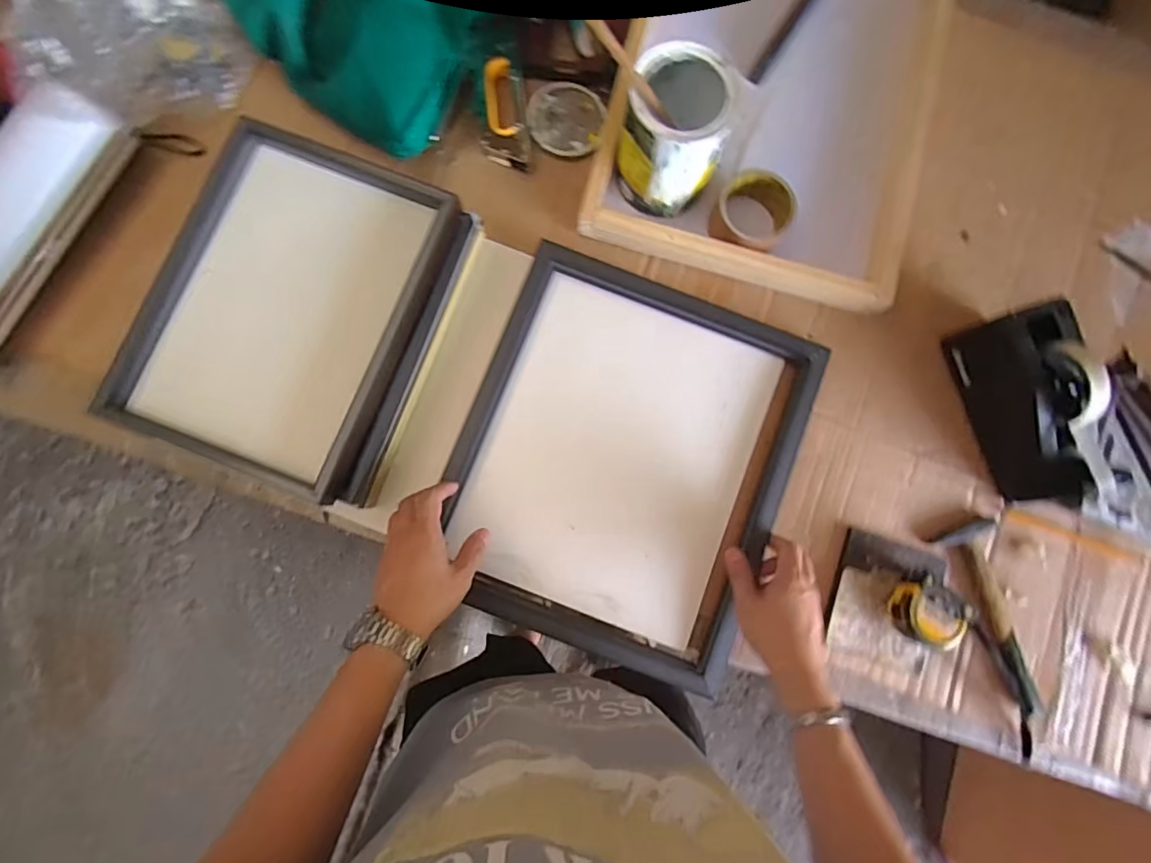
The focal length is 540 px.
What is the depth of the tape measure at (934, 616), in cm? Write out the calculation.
Edge pixels: (889, 594), (967, 631)
Physical size ≈ 9.0 cm
Apparent size = √((967 − 889)² + (631 − 594)²) = 86 px
Distance = focal length × physical size / apparent size = 540 × 9.0 / 86 = 56.5 cm
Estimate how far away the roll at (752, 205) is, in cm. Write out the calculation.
Edge pixels: (767, 170), (740, 246)
Physical size ≈ 9.1 cm
Apparent size = √((767 − 740)² + (246 − 170)²) = 81 px
Distance = focal length × physical size / apparent size = 540 × 9.1 / 81 = 60.7 cm
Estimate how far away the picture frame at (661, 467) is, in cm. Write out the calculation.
Edge pixels: (687, 294), (555, 639)
Physical size ≈ 40.1 cm
Apparent size = √((687 − 555)² + (639 − 294)²) = 369 px
Distance = focal length × physical size / apparent size = 540 × 40.1 / 369 = 58.7 cm
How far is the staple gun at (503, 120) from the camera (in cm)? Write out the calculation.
Edge pixels: (506, 57), (506, 167)
Physical size ≈ 12.8 cm
Apparent size = 167 − 57 = 110 px
Distance = focal length × physical size / apparent size = 540 × 12.8 / 110 = 62.8 cm
